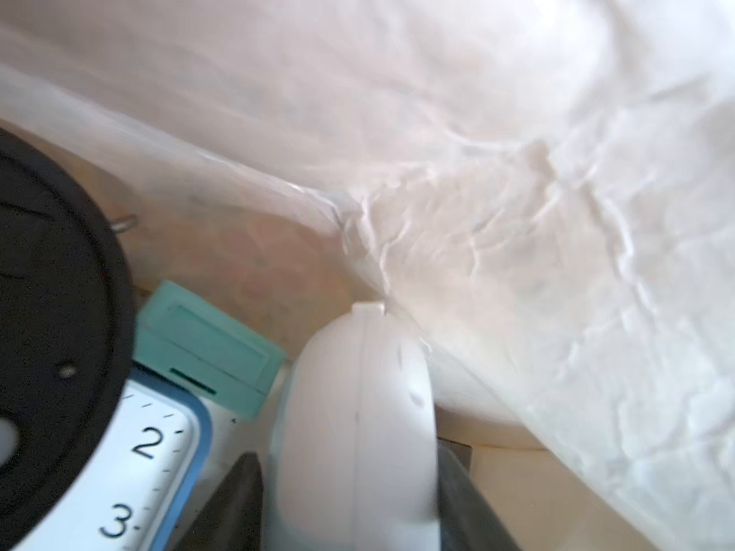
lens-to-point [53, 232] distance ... 9.6 cm
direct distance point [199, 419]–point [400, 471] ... 11.7 cm
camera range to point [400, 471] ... 7.7 cm
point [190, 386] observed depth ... 14.1 cm
